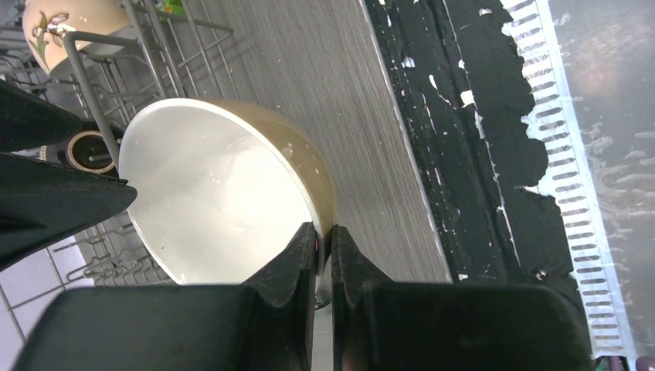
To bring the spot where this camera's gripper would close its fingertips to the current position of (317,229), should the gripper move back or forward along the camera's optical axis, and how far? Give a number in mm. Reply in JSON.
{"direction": "back", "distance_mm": 24}

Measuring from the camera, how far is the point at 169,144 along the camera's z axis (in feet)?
0.555

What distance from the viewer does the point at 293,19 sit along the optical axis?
1.150 ft

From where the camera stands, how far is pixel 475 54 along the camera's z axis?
0.284 m

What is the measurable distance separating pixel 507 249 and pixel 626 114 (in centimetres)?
14.3

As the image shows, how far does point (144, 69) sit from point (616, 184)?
0.551 meters

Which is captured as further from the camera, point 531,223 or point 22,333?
point 22,333

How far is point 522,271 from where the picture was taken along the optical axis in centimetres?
31.3

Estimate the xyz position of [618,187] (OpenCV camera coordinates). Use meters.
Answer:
(0.234, 0.000, 0.265)

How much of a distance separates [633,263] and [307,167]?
30.5 cm

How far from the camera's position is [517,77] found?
275mm

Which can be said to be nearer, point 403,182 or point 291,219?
point 291,219

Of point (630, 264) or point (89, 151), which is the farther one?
point (89, 151)

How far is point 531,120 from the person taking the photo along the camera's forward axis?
27.9 centimetres

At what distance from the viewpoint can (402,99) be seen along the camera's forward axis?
32.3cm

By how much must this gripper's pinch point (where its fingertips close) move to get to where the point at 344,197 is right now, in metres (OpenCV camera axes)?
(0.022, -0.007, 0.230)

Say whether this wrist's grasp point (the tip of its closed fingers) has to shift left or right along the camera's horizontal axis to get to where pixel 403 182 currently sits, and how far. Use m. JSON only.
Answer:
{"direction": "right", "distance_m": 0.081}

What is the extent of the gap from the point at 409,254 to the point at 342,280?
0.987ft

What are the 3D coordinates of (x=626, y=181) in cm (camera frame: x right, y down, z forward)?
(23.7, -0.5, 26.2)

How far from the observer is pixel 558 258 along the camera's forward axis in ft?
0.969

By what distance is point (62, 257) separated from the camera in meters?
0.651

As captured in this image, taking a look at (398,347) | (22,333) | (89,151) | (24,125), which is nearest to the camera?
(398,347)

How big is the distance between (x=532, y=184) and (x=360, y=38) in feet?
0.685

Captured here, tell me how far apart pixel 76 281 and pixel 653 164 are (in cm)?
86.8

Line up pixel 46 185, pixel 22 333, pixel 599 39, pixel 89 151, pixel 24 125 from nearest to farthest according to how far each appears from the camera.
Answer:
pixel 46 185 → pixel 24 125 → pixel 599 39 → pixel 89 151 → pixel 22 333

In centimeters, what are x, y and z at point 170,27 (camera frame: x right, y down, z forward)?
(-19.7, -20.1, 41.5)

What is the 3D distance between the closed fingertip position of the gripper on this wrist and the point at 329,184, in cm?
2.0
